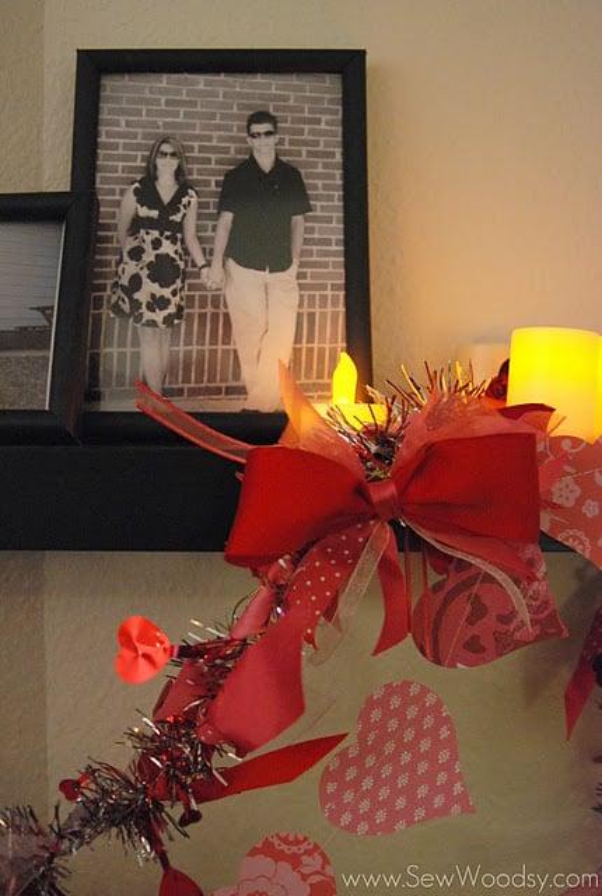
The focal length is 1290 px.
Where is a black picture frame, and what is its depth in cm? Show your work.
Location: (349, 175)
Opposite edges: (234, 49), (248, 438)
Size in pixels = √((248 − 234)² + (438 − 49)²) = 389 px
Actual size ≈ 29.0 cm
Distance from the camera = focal length × actual size / size in pixels = 1290 × 29.0 / 389 = 96.2 cm
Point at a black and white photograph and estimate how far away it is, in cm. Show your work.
Location: (221, 224)
Opposite edges: (221, 412), (224, 53)
Size in pixels = √((224 − 221)² + (412 − 53)²) = 359 px
Actual size ≈ 26.6 cm
Distance from the camera = focal length × actual size / size in pixels = 1290 × 26.6 / 359 = 95.6 cm
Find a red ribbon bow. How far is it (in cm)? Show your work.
Location: (349, 518)
Opposite edges: (209, 714), (522, 431)
Size in pixels = √((522 − 209)² + (714 − 431)²) = 422 px
Actual size ≈ 24.1 cm
Distance from the camera = focal length × actual size / size in pixels = 1290 × 24.1 / 422 = 73.7 cm
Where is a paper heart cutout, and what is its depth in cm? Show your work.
Location: (396, 765)
Opposite edges: (350, 832), (440, 700)
Size in pixels = √((440 − 350)² + (832 − 700)²) = 160 px
Actual size ≈ 9.6 cm
Distance from the camera = focal length × actual size / size in pixels = 1290 × 9.6 / 160 = 77.4 cm
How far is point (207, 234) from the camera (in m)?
0.95
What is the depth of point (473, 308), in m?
1.00
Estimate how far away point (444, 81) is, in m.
1.00
